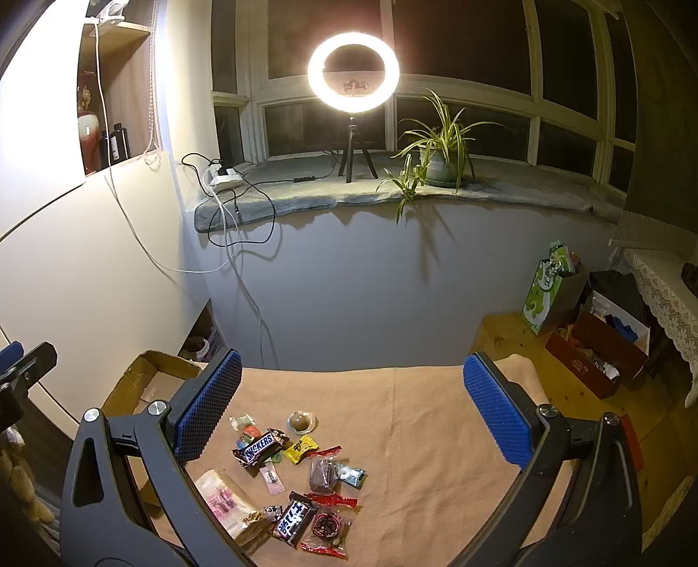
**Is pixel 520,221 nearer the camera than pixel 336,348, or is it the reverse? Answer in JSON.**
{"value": "pixel 520,221"}

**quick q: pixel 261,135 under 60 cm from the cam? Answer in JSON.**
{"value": false}

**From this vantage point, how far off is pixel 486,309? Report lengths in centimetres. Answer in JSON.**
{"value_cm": 83.5}

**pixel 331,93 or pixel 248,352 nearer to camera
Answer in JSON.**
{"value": "pixel 331,93"}

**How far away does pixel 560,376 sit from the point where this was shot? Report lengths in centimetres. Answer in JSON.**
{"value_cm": 59.9}

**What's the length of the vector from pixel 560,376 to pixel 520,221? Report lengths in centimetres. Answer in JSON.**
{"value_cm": 49.8}

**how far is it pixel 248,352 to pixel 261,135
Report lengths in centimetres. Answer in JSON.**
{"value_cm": 103.5}

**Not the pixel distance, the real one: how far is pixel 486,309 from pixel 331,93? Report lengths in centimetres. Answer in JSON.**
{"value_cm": 83.8}

